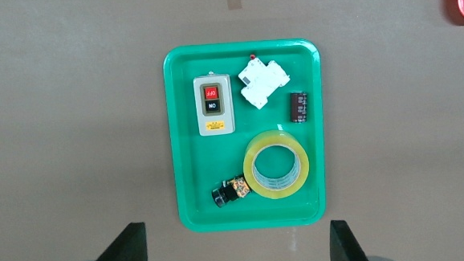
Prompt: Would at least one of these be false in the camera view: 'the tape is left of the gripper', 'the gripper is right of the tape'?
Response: yes

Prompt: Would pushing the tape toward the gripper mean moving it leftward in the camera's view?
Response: yes

